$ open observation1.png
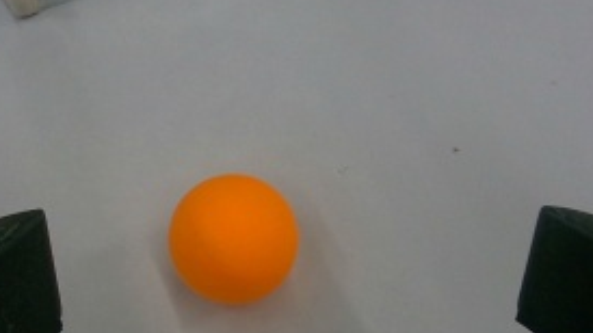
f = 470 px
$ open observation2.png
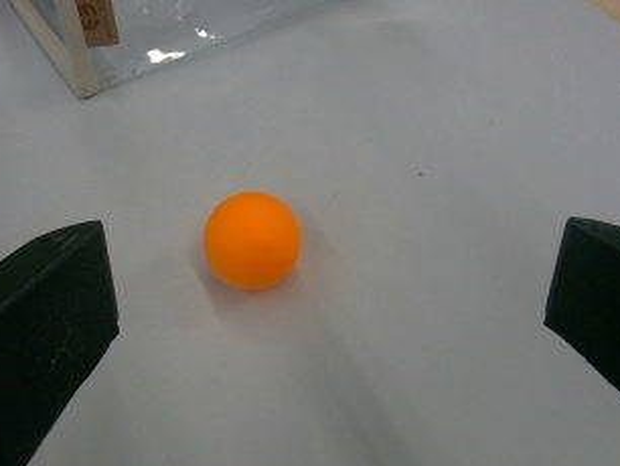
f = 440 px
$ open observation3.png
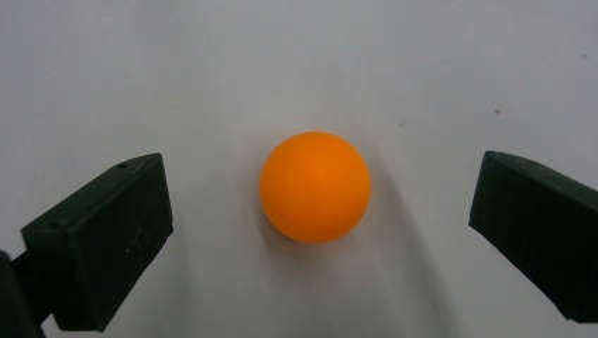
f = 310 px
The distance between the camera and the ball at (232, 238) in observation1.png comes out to 13.5 centimeters.
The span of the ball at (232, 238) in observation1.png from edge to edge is 3.9 centimeters.
